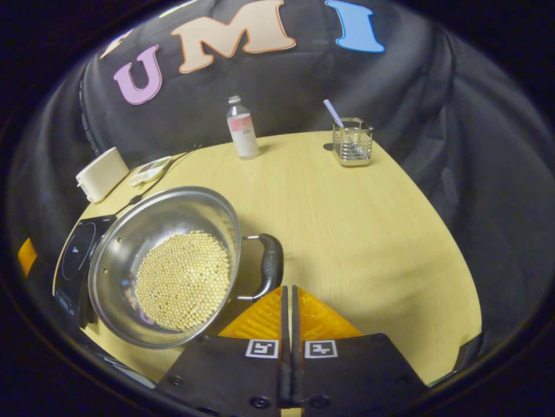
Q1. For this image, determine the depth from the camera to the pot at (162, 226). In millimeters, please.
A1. 290 mm

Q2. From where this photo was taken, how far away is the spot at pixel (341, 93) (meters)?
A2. 0.460 m

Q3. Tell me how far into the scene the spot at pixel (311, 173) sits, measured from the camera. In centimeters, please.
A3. 38.5 cm

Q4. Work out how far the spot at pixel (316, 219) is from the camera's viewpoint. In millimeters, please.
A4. 285 mm

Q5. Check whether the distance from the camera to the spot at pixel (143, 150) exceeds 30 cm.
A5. yes

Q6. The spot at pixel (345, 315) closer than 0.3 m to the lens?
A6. yes

